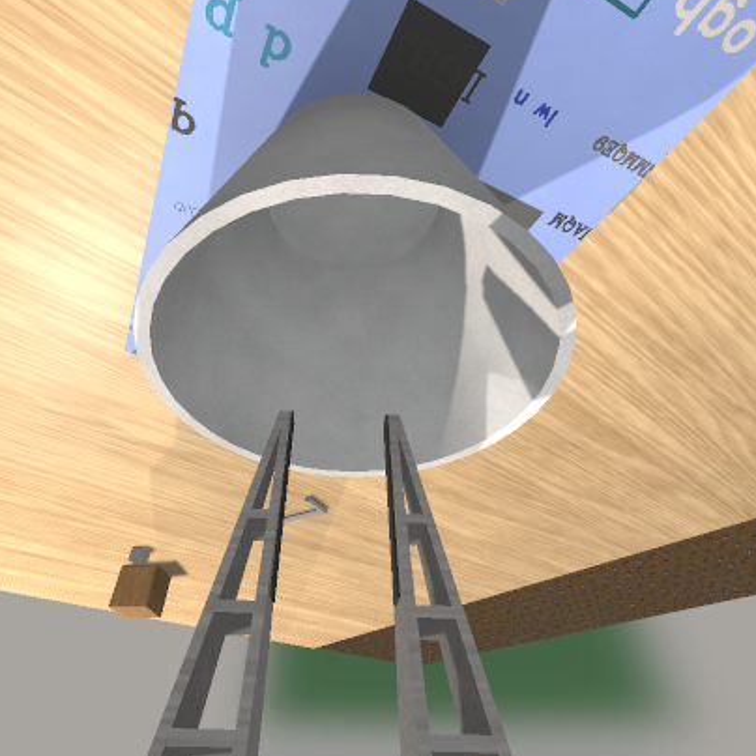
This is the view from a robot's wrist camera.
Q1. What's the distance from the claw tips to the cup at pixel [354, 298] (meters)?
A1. 0.056m.

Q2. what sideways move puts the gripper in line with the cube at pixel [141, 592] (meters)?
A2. Left by 0.183m.

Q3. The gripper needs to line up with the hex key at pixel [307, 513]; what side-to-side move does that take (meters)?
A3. Left by 0.027m.

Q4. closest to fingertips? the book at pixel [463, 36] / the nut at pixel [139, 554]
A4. The book.

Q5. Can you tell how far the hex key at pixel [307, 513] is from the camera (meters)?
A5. 0.343m.

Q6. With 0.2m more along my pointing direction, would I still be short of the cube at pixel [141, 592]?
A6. No.

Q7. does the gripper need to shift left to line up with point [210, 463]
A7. Yes.

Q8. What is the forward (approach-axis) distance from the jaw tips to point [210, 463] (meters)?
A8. 0.086m.

